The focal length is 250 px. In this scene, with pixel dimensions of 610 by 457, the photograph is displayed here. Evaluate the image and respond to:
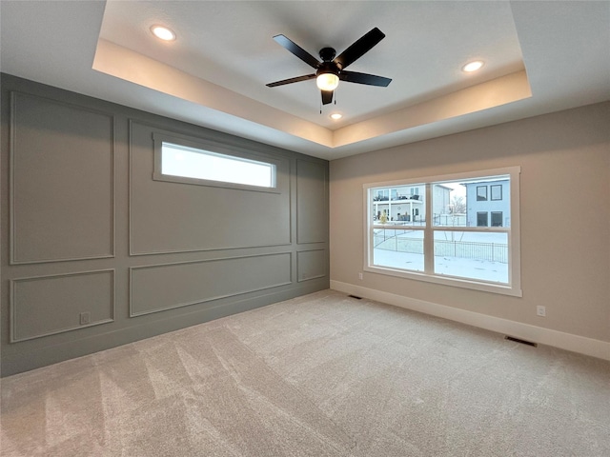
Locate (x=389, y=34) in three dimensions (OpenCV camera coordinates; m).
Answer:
(0.70, -1.61, 2.10)

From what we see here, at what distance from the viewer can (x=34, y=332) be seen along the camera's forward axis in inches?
91.4

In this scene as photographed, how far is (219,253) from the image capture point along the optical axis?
360 centimetres

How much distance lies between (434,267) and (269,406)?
3071 mm

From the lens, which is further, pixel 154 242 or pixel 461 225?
pixel 461 225

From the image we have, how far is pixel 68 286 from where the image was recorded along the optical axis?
2.49 m

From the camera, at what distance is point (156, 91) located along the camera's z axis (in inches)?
98.7

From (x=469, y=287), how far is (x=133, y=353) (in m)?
4.09

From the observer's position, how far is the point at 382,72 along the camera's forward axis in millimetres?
2654

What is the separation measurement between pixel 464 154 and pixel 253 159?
305 cm

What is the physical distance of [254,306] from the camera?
3.96 meters

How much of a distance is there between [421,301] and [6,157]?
16.4 feet

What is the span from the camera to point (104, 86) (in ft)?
7.86

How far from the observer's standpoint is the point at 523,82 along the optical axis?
254 centimetres

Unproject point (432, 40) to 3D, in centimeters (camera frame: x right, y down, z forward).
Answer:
(108, -160, 215)

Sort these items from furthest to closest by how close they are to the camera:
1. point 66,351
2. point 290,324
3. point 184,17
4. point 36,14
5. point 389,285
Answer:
1. point 389,285
2. point 290,324
3. point 66,351
4. point 184,17
5. point 36,14

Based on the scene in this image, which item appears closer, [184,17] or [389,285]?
[184,17]

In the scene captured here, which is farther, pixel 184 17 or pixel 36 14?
pixel 184 17

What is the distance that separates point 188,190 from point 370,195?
302cm

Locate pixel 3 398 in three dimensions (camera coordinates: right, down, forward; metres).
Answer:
(-2.28, 1.28, 1.92)

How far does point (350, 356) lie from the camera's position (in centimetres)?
257

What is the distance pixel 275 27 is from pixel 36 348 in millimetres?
3531

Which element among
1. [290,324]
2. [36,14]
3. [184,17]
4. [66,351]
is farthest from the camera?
[290,324]
